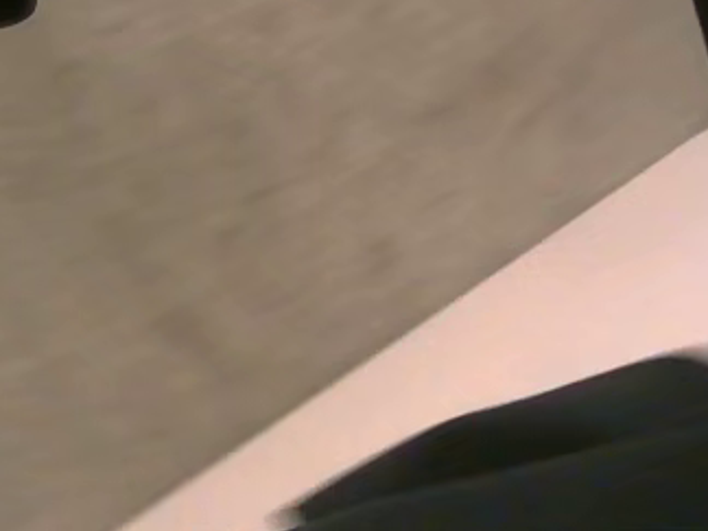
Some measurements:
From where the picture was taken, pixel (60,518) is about 62.2 cm away.
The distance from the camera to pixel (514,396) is 54.8 cm.
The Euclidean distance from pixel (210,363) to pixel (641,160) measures 49.2 cm.
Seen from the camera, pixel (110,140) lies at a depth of 63.2 cm.
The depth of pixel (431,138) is 76.3 cm.
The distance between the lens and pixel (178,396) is 66.1 cm.
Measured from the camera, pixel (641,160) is 88.1 cm away.
